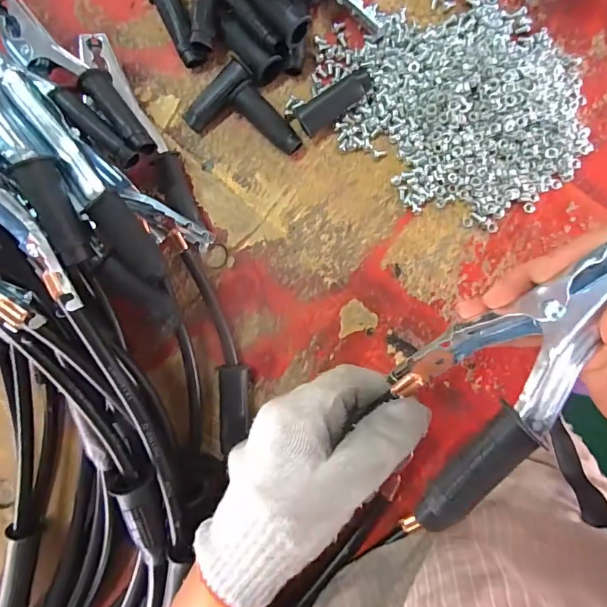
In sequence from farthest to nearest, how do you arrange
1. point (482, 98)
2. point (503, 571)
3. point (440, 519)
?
point (482, 98), point (503, 571), point (440, 519)

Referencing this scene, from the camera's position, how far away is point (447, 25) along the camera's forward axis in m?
0.309

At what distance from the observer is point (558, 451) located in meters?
0.393

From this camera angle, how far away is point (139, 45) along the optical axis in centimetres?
31.5

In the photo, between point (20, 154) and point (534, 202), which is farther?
point (534, 202)

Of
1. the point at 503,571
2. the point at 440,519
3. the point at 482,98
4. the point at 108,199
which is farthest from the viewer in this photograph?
the point at 482,98

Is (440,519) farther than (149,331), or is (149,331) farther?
(149,331)

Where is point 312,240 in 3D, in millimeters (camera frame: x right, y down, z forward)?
(7, -50, 325)

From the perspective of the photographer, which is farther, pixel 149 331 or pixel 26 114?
pixel 149 331

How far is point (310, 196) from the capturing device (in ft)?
1.062

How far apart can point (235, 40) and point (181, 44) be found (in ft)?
0.134

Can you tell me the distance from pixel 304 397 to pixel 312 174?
0.171 m

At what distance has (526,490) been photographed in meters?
0.365

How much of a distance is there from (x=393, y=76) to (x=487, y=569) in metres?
0.306

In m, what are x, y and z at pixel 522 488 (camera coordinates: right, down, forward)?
(0.172, 0.142, 0.363)

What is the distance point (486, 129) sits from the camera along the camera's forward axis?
0.306m

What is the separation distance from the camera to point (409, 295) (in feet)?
1.077

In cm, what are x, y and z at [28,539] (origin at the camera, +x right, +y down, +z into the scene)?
(-18.1, 15.2, 30.5)

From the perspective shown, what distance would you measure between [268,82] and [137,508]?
29.9 cm

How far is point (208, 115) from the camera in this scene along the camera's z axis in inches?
12.19

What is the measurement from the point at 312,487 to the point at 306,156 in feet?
0.739

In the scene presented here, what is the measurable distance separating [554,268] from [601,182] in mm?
190

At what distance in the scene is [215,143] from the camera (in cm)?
32.0
